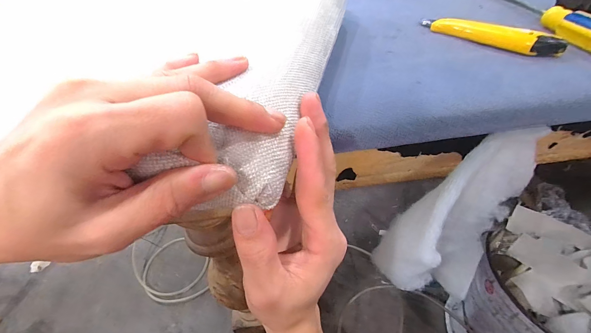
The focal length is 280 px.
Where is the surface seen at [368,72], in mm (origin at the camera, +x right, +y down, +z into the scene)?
(78, -99, 296)

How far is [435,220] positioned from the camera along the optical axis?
29.1 centimetres

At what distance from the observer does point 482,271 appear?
60.4 cm

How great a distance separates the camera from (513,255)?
0.596 m

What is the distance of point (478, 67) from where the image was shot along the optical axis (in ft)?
0.970

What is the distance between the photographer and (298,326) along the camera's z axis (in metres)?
0.203

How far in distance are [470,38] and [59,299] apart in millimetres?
1283

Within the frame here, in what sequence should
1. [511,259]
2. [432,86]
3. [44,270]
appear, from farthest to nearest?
[44,270] > [511,259] > [432,86]

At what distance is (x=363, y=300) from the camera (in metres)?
0.865

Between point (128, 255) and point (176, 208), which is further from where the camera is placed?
point (128, 255)

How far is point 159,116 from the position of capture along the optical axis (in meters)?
0.112

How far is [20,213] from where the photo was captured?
0.355ft

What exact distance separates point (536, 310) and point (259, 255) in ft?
2.124

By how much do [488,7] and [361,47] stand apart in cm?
26.2

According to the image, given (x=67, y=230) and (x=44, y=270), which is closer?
(x=67, y=230)

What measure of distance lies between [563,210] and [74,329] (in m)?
1.368

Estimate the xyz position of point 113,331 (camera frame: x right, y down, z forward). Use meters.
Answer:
(-0.543, 0.495, 0.835)

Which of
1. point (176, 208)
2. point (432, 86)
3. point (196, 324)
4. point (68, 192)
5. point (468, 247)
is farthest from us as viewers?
point (196, 324)

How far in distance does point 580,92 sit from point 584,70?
48mm

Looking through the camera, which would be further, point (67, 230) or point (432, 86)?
point (432, 86)

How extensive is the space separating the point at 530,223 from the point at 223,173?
0.773 m

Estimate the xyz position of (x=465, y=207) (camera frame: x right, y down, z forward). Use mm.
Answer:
(228, 54, 374)

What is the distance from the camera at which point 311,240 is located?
178 mm
